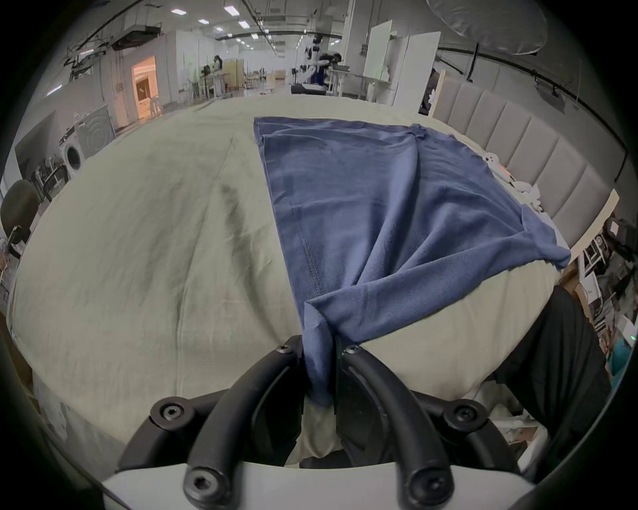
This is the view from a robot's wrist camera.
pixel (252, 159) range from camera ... 215 millimetres.
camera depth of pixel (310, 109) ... 424 millimetres.
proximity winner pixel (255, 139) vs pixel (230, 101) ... Pixel (255, 139).
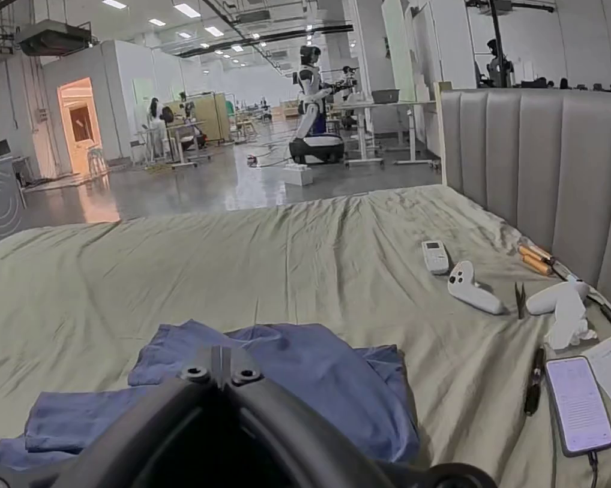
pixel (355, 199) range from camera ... 1206 millimetres.
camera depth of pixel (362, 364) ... 454 millimetres.
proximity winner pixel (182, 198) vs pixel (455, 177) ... Pixel (455, 177).
